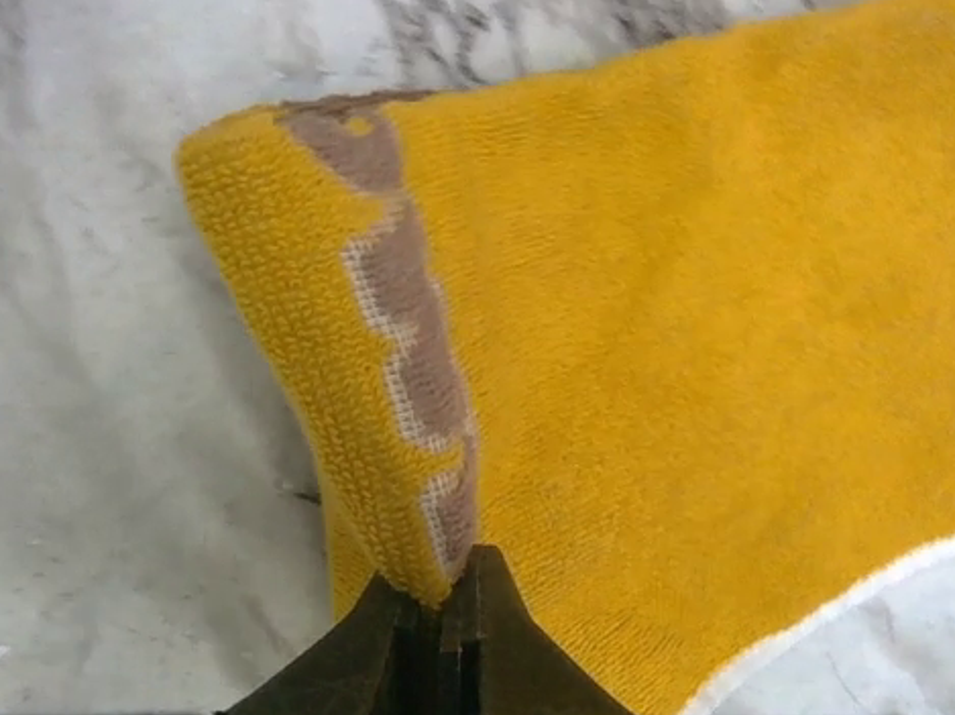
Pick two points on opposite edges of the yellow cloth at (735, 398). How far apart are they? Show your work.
Real span: about 14.2 cm
Edge pixels: (673, 44), (777, 630)
Span in the image = sqrt((777 - 673)^2 + (630 - 44)^2) = 595 px
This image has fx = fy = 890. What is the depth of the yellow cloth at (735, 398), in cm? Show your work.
Distance = focal length * real span / span in the image = 890 * 14.2 / 595 = 21.2 cm
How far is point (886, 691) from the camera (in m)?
0.24
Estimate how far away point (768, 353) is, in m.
0.21
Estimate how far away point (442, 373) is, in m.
0.12
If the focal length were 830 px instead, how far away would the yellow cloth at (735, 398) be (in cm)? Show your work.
Distance = focal length * real span / span in the image = 830 * 14.2 / 595 = 19.8 cm
